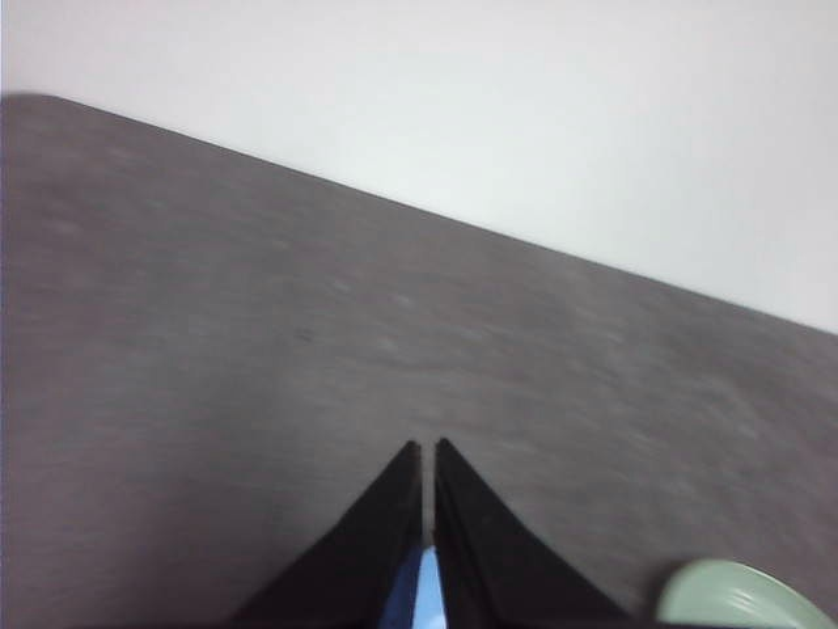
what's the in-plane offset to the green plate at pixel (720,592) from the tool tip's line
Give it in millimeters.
Right 223 millimeters, down 289 millimeters
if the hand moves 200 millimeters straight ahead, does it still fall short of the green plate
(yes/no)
Yes
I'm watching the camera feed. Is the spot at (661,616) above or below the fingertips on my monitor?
Below
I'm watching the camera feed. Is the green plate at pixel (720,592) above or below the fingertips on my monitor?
Below
